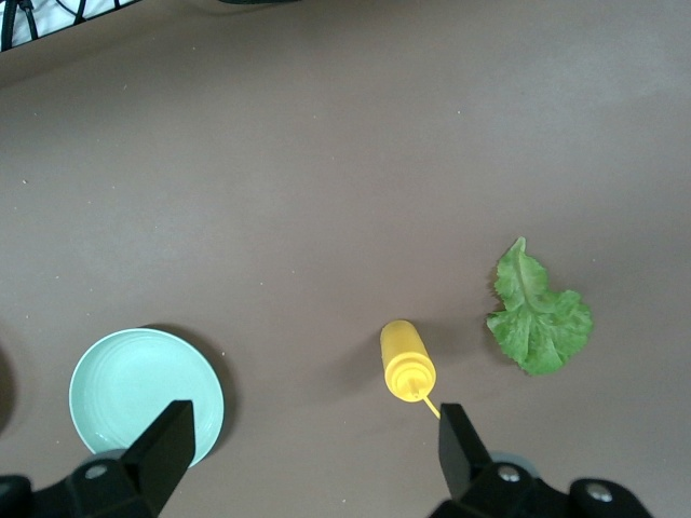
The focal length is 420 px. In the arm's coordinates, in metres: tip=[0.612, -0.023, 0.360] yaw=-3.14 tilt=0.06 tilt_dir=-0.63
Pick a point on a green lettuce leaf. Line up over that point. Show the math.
Green lettuce leaf: pixel (543, 326)
Where the gripper would land: (351, 285)
Error right in the image ≈ 0.237 m
Error up in the image ≈ -0.052 m
Image right, in the arm's axes = (cos(yaw), sin(yaw)) = (cos(-3.14), sin(-3.14)) = (-1.000, -0.002)
Image up, in the arm's axes = (-sin(yaw), cos(yaw)) = (0.002, -1.000)
Move = error right * image right + error up * image up = 0.237 * (-1.000, -0.002) + (-0.052) * (0.002, -1.000) = (-0.237, 0.052) m
Goal = tip + move = (0.612, -0.023) + (-0.237, 0.052) = (0.375, 0.029) m
Distance to move = sqrt((-0.237)^2 + 0.052^2) = 0.243 m
Lined up to begin with (within 0.02 m)? 0.243 >= 0.02, so no
